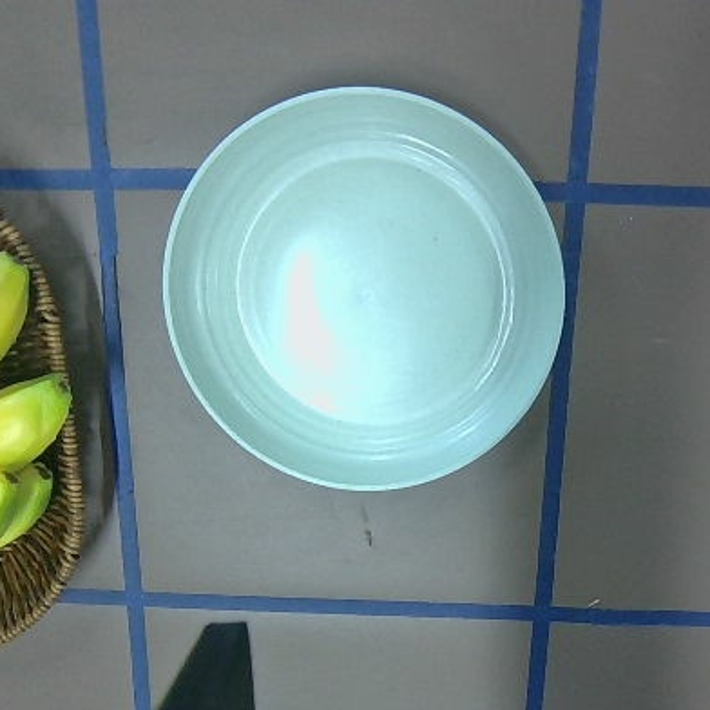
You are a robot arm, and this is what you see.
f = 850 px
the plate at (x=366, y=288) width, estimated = 7.7 inches
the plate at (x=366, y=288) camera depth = 17.0 inches
